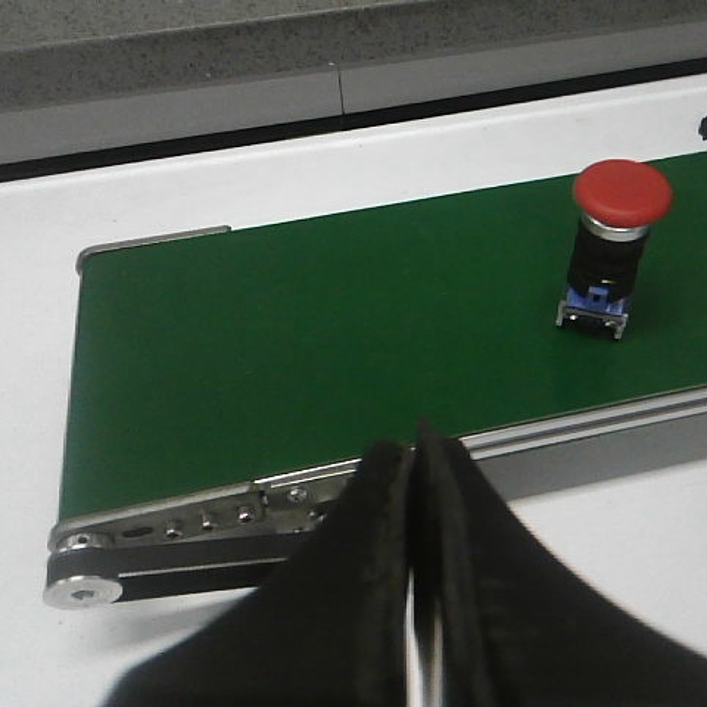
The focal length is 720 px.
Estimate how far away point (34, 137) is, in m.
0.507
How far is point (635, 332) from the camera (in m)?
0.336
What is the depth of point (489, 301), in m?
0.351
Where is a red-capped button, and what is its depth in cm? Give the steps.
Position in the image: (622, 192)
Edges: (575, 193), (672, 193)
Apparent size = 672 − 575 = 97 px
Real size ≈ 3.5 cm
Depth = focal length × real size ÷ apparent size = 720 × 3.5 ÷ 97 = 26.0 cm
